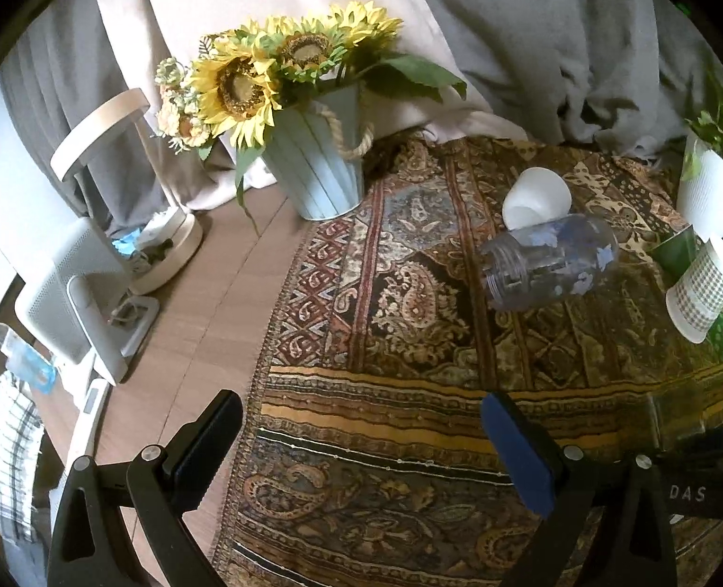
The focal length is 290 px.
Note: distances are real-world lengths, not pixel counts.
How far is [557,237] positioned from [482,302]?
87 millimetres

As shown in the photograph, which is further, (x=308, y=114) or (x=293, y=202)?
(x=293, y=202)

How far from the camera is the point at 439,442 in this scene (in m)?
0.17

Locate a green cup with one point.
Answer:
(678, 253)

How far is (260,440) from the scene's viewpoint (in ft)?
0.65

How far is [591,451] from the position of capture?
0.435 ft

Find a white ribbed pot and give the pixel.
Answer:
(706, 196)

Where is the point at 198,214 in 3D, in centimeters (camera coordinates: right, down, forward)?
(-33.6, -16.6, 52.0)

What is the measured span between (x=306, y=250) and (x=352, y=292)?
0.312ft

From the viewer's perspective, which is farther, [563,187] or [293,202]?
[293,202]

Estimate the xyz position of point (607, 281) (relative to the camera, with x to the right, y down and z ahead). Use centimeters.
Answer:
(20.6, -1.3, 18.0)

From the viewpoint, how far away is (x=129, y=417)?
0.24 meters

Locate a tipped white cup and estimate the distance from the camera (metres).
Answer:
(536, 198), 0.226 metres

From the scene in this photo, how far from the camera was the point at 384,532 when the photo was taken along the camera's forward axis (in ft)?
0.46

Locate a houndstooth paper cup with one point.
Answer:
(697, 295)

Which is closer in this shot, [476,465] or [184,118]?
[476,465]

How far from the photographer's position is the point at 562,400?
16.4cm

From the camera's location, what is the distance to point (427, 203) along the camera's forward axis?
1.128 ft

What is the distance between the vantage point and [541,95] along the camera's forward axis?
0.28 metres

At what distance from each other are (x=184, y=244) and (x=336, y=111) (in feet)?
1.01

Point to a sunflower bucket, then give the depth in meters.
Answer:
(318, 168), 0.304 meters

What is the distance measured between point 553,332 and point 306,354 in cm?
21.1
